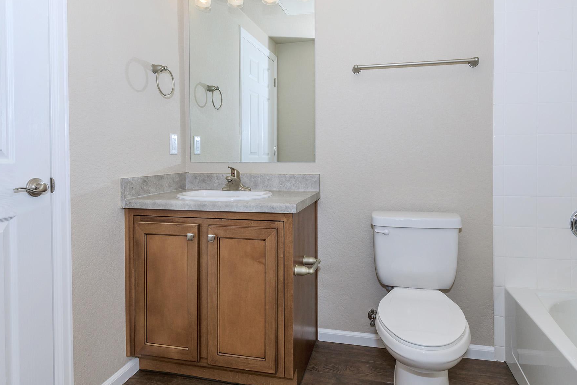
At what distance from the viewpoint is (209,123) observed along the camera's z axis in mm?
2268

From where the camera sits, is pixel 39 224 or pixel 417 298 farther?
pixel 417 298

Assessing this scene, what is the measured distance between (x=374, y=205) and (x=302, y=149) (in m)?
0.52

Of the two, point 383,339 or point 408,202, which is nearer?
point 383,339

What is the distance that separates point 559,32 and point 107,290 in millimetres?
2472

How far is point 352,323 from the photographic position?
2162 mm

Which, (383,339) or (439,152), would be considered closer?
(383,339)

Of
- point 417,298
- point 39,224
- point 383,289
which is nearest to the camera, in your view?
point 39,224

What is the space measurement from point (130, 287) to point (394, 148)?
1521mm

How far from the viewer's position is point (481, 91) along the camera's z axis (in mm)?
1876

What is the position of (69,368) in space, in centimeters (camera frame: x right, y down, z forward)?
(-85, 68, 151)

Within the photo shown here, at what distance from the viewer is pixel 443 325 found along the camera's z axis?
1.45 metres

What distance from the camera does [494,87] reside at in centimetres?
186

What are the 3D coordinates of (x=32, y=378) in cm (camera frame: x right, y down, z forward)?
(-91, 66, 138)

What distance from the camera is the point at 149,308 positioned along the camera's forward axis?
1817 mm

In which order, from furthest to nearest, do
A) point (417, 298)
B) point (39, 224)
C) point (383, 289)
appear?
point (383, 289) → point (417, 298) → point (39, 224)

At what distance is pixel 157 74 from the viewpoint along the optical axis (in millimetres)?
1981

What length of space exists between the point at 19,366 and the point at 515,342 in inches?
82.0

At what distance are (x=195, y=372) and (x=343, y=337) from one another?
832 millimetres

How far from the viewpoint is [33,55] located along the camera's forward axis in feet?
4.25

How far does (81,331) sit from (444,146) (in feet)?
6.23

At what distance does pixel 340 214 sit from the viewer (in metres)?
2.13

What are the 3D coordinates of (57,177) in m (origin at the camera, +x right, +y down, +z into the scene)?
(-0.87, -0.06, 1.42)
